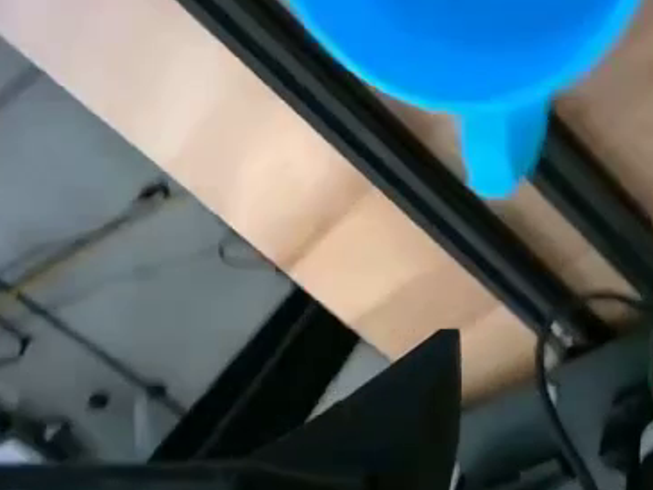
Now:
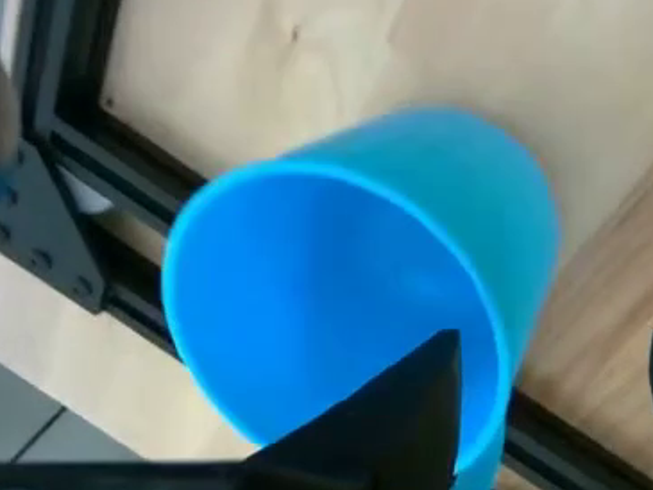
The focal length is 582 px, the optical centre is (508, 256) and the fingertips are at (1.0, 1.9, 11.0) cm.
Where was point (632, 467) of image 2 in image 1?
[641, 206]
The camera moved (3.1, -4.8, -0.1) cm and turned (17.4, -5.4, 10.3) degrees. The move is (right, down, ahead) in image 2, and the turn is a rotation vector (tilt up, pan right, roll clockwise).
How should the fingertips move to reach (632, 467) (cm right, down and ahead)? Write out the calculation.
In image 1: (641, 206)
Lens distortion: small
Corrected for the turn = (641, 206) rotated by (-17.4, 5.4, -10.3) degrees = (707, 356)
Disparity in y = 356 - 467 = -111 px
Pixels from centre = 356 - 256 = 100 px
Depth = (focal length * move down - pixels from centre * move ahead) / disparity = (582 * (-4.8) - 100 * (-0.1)) / (-111) = (-2793.6 - (-10)) / (-111) = -2783.6 / (-111) = 25.1 cm
Right of the camera ≈ 5.4 cm
Down from the camera ≈ 9.2 cm
Offset = (right, down, depth) - fingertips = (5.4, 9.2, 25.1) - (1.0, 1.9, 11.0) = (4.4, 7.3, 14.1) cm
Would closing now pinch that exact spot? no
